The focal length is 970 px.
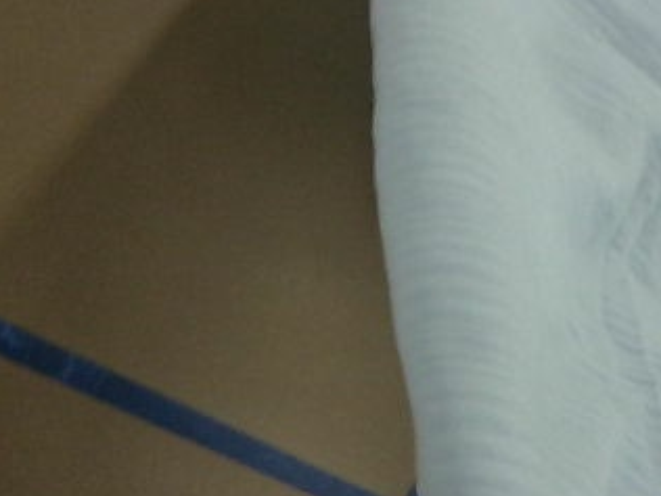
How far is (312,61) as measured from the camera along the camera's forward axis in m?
0.323

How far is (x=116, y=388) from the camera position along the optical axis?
1.057 feet

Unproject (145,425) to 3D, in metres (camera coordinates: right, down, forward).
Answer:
(-0.060, 0.058, 0.328)

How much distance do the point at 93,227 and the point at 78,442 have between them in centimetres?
6.9

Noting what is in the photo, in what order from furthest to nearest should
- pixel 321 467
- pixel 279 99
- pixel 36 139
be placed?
pixel 321 467, pixel 279 99, pixel 36 139

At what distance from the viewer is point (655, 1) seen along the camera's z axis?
35.7 cm

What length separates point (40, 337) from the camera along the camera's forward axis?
311 millimetres

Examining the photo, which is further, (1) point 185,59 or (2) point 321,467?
(2) point 321,467

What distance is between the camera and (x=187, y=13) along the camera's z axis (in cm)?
30.8

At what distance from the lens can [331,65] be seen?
325mm

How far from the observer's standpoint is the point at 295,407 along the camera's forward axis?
344 millimetres

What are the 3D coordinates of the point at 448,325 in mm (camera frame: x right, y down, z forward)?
(26, 17, 216)

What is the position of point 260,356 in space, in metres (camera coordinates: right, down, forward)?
(-0.023, 0.037, 0.337)

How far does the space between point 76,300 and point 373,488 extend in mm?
128

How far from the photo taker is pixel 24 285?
1.009 feet

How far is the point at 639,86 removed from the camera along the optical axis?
35.5cm

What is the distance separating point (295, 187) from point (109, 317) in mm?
72

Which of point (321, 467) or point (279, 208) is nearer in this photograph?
point (279, 208)

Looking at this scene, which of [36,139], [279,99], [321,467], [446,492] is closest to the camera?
[446,492]

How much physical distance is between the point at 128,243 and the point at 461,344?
0.140 meters

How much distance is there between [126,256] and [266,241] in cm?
4.5

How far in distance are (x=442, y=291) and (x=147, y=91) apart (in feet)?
0.440

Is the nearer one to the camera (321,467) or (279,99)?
(279,99)
